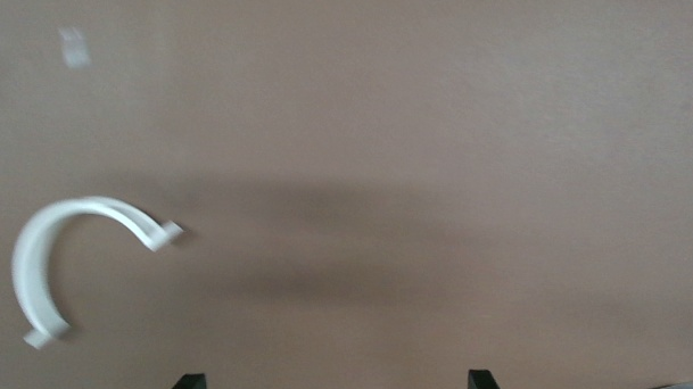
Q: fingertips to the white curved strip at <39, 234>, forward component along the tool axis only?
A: Approx. 268 mm.
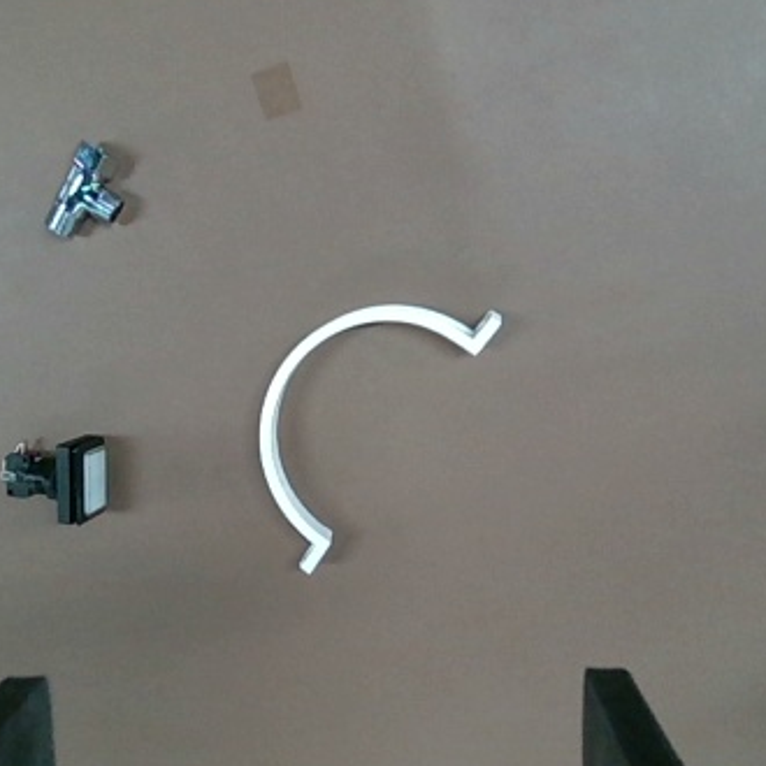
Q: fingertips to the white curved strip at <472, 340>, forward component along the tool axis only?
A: Approx. 379 mm.
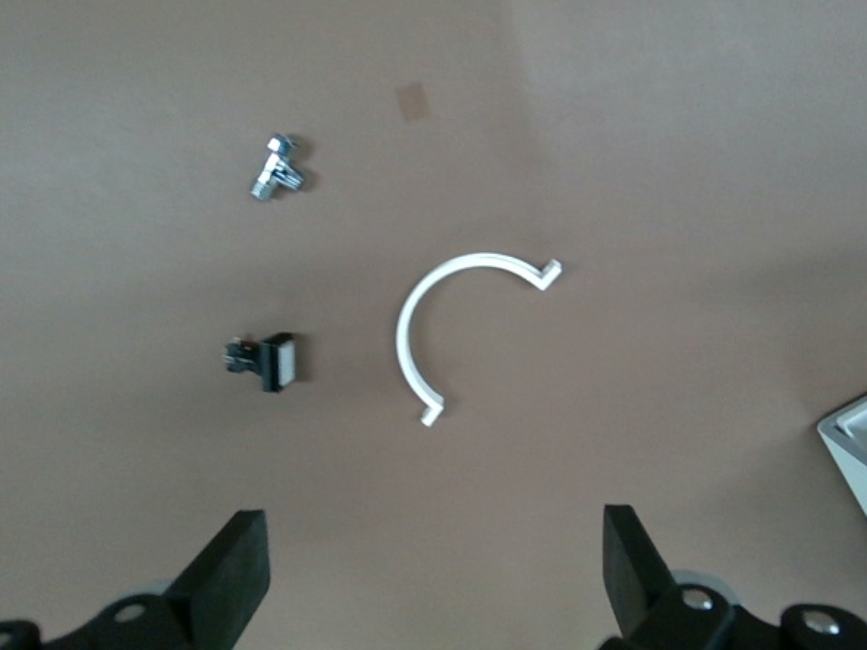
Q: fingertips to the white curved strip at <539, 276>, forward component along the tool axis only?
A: Approx. 360 mm.
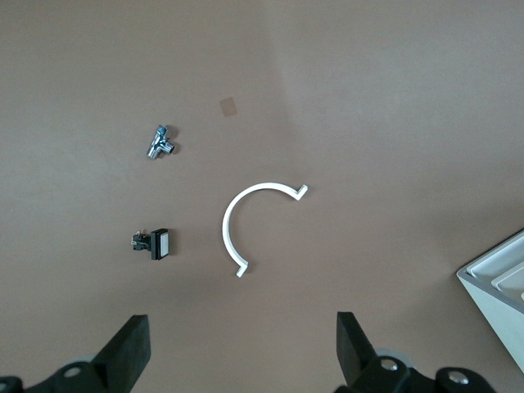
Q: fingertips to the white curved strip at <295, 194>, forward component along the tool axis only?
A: Approx. 380 mm.
